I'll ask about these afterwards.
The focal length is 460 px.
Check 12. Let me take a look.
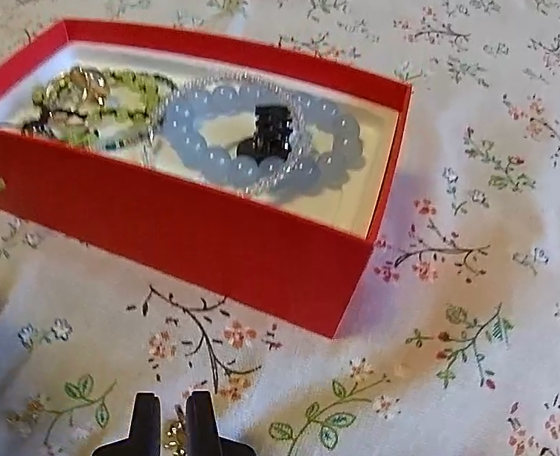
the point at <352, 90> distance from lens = 0.191 m
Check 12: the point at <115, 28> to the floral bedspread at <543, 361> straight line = 0.245 m
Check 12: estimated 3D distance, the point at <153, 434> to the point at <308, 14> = 0.305 m
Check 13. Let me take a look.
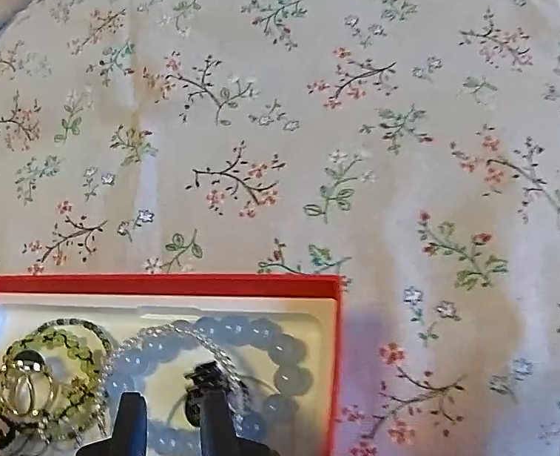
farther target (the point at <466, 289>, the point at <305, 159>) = the point at <305, 159>
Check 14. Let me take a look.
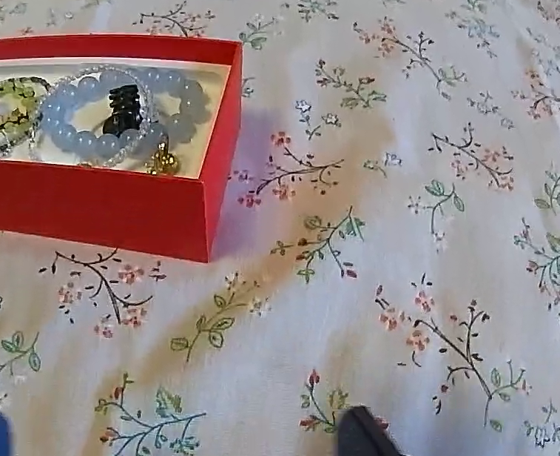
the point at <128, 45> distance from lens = 0.212 m
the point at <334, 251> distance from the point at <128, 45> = 0.143 m
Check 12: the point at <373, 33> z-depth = 0.305 m
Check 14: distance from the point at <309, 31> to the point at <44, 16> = 0.204 m
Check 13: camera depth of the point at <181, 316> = 0.182 m
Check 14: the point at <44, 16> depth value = 0.300 m
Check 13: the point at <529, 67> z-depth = 0.269 m
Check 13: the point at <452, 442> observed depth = 0.167 m
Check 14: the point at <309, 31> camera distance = 0.299 m
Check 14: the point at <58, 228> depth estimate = 0.194 m
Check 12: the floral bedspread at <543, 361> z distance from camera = 0.160 m
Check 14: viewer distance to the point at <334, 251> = 0.201 m
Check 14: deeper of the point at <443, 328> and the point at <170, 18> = the point at <170, 18>
